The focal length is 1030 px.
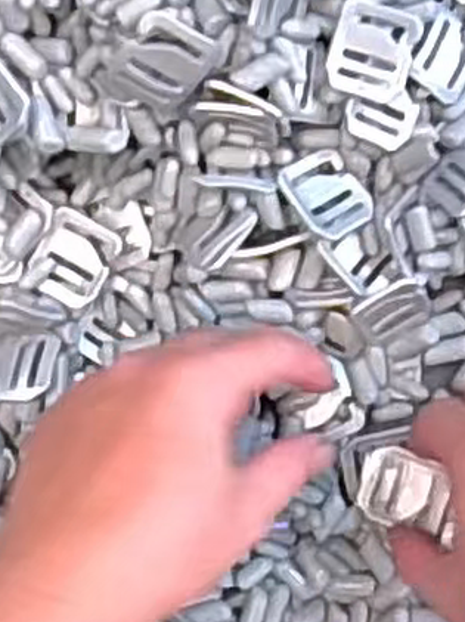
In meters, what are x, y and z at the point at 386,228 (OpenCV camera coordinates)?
(0.060, -0.032, 0.399)

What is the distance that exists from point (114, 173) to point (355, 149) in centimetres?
9.4

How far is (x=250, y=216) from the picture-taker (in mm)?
394

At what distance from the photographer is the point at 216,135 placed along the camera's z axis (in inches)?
14.99

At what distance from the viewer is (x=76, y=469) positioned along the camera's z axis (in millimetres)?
325

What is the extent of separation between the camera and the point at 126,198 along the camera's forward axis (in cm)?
40.9

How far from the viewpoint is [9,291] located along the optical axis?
1.382 feet

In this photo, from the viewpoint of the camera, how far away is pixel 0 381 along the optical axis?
41.2 centimetres

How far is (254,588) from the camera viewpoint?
42.3 cm

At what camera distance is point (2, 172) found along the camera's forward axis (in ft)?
1.276

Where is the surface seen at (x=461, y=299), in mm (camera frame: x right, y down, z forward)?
(95, -5, 426)

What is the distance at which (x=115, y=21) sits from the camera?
1.146ft

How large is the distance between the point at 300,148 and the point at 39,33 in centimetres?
10.5

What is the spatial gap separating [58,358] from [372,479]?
0.135m

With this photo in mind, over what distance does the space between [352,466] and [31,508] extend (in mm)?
152

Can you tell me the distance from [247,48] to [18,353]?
15.1cm

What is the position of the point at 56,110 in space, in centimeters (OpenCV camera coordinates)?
(-6.4, -7.3, 37.8)
